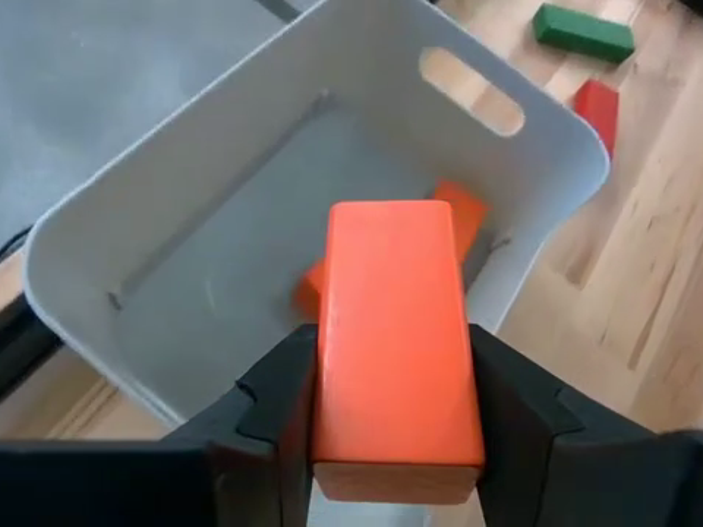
Measured from the camera, the white tray at column 167, row 220 is 7.6 inches away.
The estimated depth of the red block at column 595, row 107 from the camera is 12.4 inches.
Measured point to point, the orange block at column 394, row 330 and the white tray at column 167, row 220 are 5.2 inches apart.
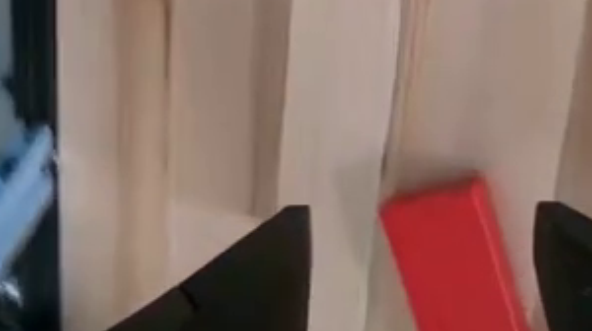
Measured from the camera, pixel column 26, row 160 is 10.6 inches away.
The estimated depth of pixel column 537, row 196 from the camera is 7.6 inches.
Measured point to point, the red block at column 458, row 280 and pixel column 26, row 160 are 7.0 inches apart.
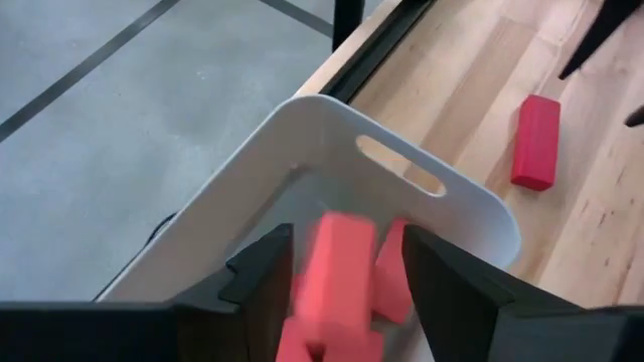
Measured from the camera, pixel column 147, row 86 is 52.9 inches away.
The estimated depth of the orange-coral block at column 337, row 266 from the camera is 7.3 inches.
Measured point to point, the orange-coral block at column 337, row 266 and pixel column 79, row 165 are 54.2 inches apart.
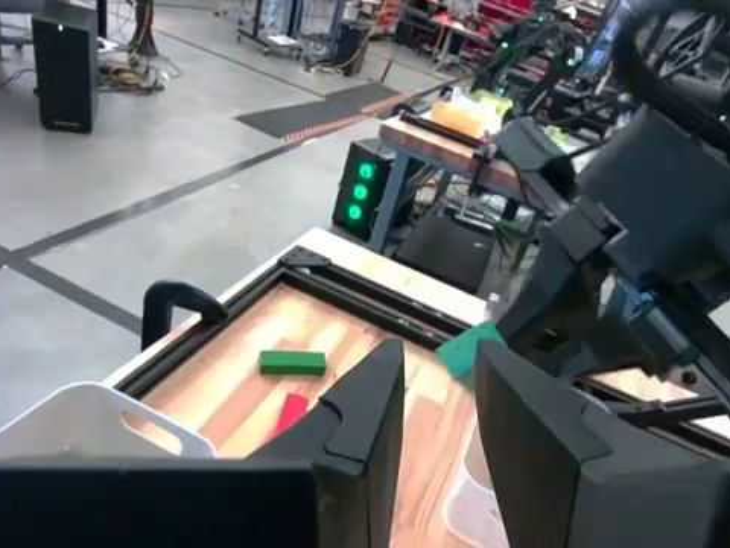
Measured from the camera, pixel column 230, row 258 is 91.6 inches away.
The estimated depth of pixel column 295, row 108 from the camera is 175.4 inches.
Measured point to point, pixel column 455, row 121 and pixel column 432, row 146 are 10.5 inches apart.
